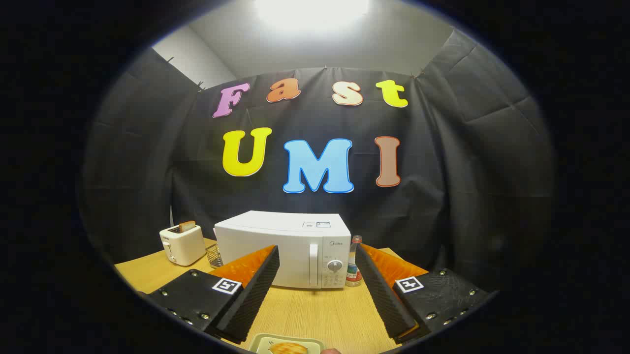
- Tell me which of the red cap at x=357, y=239 and the surface at x=254, y=104 is more distant from the lens.
= surface at x=254, y=104
- What is the depth separation between the vertical handle at x=313, y=265 and the surface at x=433, y=189, the farther of the two? In millimetres, please. Leave out the unit.
= 324
- Estimate depth: the surface at x=326, y=241. In millimetres, please. Leave out the unit.
= 376
- Give me the depth of the round dial at x=334, y=266. In millimetres, please. Leave out the unit.
= 372
- Could you estimate how far the white microwave at x=291, y=248 is from the camera? In millimetres, please. Leave out the unit.
= 374
- In this image, which is closer: the surface at x=387, y=236 or the surface at x=328, y=229?
= surface at x=328, y=229
- distance the surface at x=326, y=241 and the surface at x=414, y=235
In millimetres, please. Leave out the unit.
= 592
- Distance between the round dial at x=334, y=266 and the red cap at x=357, y=239 please
In millimetres, please. Leave out the unit.
= 106
